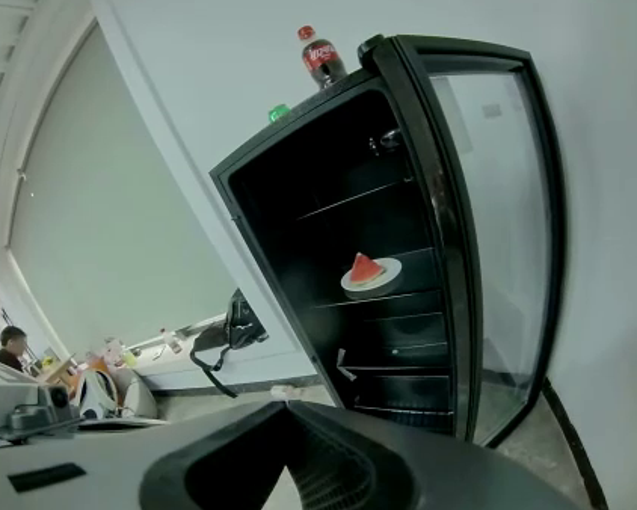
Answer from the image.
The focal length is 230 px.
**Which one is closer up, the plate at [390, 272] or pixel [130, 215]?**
the plate at [390, 272]

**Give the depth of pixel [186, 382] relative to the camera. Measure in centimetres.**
128.1 cm

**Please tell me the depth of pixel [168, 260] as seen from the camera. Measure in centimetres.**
110.8 cm

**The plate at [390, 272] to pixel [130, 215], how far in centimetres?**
133.6 cm

